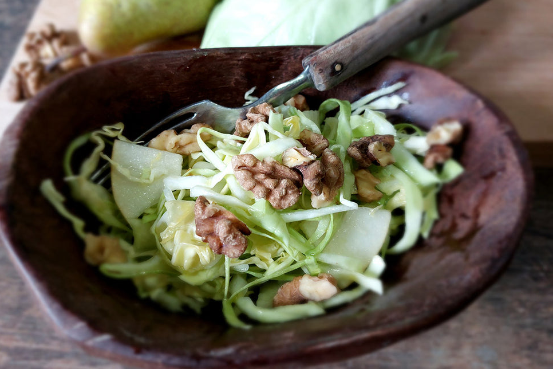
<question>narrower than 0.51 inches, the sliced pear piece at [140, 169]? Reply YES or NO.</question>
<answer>NO</answer>
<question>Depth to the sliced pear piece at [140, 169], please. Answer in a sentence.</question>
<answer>The sliced pear piece at [140, 169] is at a depth of 9.2 inches.</answer>
